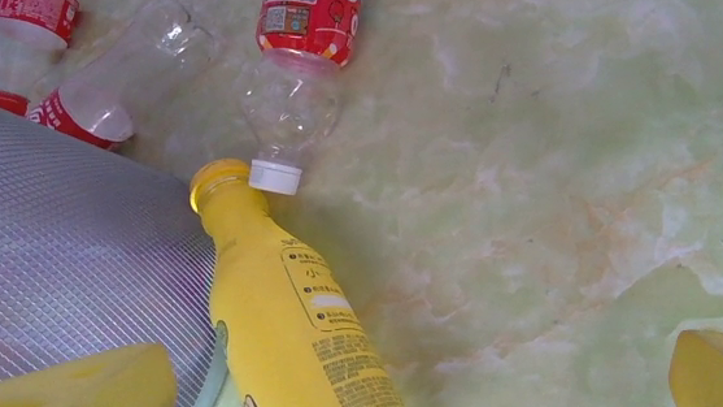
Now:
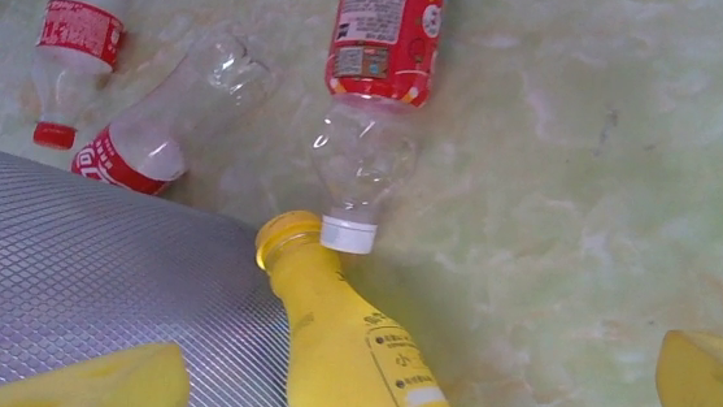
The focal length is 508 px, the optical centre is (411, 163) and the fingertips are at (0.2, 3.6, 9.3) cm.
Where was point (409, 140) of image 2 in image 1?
[335, 97]
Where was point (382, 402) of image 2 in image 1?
[289, 301]
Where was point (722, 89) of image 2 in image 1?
[594, 42]
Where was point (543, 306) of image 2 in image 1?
[443, 233]
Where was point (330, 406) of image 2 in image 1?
[244, 309]
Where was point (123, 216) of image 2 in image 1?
[65, 153]
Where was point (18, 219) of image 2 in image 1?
out of view
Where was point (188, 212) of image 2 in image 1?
[133, 165]
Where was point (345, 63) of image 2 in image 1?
[271, 20]
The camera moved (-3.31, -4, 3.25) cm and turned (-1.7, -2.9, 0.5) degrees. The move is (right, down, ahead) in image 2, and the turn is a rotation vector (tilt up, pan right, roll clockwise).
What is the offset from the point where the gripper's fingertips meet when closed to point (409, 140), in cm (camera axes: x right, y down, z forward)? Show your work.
Match in image 1: (335, 97)
Lens distortion: small
Without the rotation = (335, 97) rotated by (1.7, 2.9, -0.5) degrees = (360, 83)
Shift in y = 83 - 140 = -57 px
Pixels from centre = 83 - 163 = -80 px
Depth = (focal length * move down - pixels from centre * move ahead) / shift = (508 * (-4) - (-80) * 3.25) / (-57) = (-2032 - (-260)) / (-57) = -1772 / (-57) = 31.1 cm
Right of the camera = (x - centre x) * depth / focal length = (409 - 411) * 31.1 / 508 = -0.1 cm
Down from the camera = (y - centre y) * depth / focal length = (140 - 163) * 31.1 / 508 = -1.4 cm
Offset = (right, down, depth) - fingertips = (-0.1, -1.4, 31.1) - (0.2, 3.6, 9.3) = (-0.3, -5.0, 21.8) cm
If I closed now, would that point be between the fingertips? no
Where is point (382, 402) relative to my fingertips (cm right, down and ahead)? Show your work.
Match in image 1: (289, 301)
Lens distortion: small
Without the rotation = (289, 301) rotated by (1.7, 2.9, -0.5) degrees = (318, 284)
Shift in y = 284 - 402 = -118 px
Pixels from centre = 284 - 163 = 121 px
Depth = (focal length * move down - pixels from centre * move ahead) / shift = (508 * (-4) - 121 * 3.25) / (-118) = (-2032 - 393.25) / (-118) = -2425.25 / (-118) = 20.6 cm
Right of the camera = (x - centre x) * depth / focal length = (382 - 411) * 20.6 / 508 = -1.2 cm
Down from the camera = (y - centre y) * depth / focal length = (402 - 163) * 20.6 / 508 = 9.7 cm
Offset = (right, down, depth) - fingertips = (-1.2, 9.7, 20.6) - (0.2, 3.6, 9.3) = (-1.4, 6.1, 11.3) cm
If I closed now, would that point be between the fingertips? no
